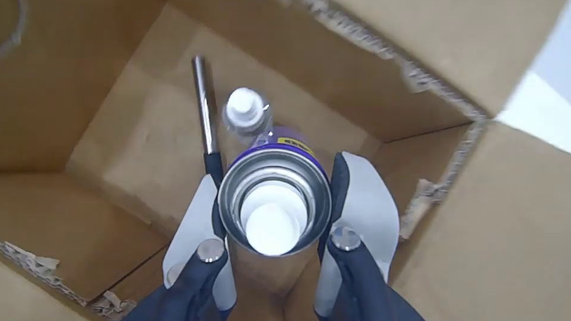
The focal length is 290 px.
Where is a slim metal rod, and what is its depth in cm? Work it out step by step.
Pixel: (206, 97)
Edges: (199, 55), (213, 152)
Apparent span = √((213 - 199)² + (152 - 55)²) = 98 px
Actual span ≈ 10.4 cm
Depth = focal length · actual span / apparent span = 290 · 10.4 / 98 = 30.8 cm
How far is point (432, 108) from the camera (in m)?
0.19
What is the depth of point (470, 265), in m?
0.16
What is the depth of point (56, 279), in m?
0.17
